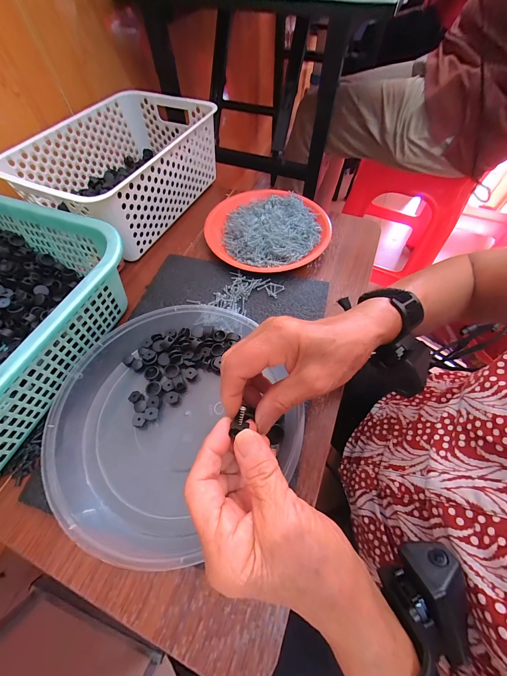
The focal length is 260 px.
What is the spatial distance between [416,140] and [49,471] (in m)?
0.830

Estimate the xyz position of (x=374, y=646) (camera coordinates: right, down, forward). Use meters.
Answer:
(0.062, 0.157, 0.131)

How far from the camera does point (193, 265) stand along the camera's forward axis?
1.271 feet

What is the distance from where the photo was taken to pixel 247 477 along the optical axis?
0.527 feet

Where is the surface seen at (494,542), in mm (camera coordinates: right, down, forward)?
(164, 139, 175)

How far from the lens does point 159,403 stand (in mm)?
274

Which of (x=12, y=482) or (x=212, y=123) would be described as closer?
(x=12, y=482)

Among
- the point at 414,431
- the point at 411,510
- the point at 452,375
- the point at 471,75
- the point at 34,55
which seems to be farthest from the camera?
the point at 471,75

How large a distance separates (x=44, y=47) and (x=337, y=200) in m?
1.123

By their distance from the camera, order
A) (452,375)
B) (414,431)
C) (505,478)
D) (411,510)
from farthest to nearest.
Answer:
(452,375) > (414,431) > (411,510) > (505,478)

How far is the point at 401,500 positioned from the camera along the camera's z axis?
25.4 centimetres

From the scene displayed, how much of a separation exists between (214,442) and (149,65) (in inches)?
30.48

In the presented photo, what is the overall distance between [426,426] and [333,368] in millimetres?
173

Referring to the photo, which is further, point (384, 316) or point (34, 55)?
point (34, 55)

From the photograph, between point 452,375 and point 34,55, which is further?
point 34,55

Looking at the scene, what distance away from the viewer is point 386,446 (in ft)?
0.987

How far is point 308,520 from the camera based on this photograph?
0.138 meters

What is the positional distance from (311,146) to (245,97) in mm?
786

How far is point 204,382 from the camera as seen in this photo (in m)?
0.298

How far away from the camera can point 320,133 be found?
0.690 meters

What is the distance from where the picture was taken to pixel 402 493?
255mm

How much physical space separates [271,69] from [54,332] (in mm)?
1250

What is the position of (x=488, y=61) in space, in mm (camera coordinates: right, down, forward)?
(416, -489, 455)
